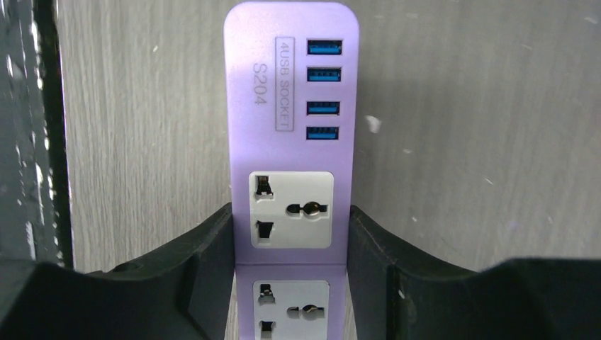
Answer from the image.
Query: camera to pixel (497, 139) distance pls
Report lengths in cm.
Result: Close to 18.4 centimeters.
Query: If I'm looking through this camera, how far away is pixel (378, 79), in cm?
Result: 17.9 centimeters.
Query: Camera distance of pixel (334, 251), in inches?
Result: It's 5.0 inches away.
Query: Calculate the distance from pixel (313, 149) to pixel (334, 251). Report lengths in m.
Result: My estimate is 0.044 meters.
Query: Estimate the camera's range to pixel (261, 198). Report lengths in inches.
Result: 4.7 inches or so.
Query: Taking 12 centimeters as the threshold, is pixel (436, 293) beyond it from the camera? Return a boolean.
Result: False
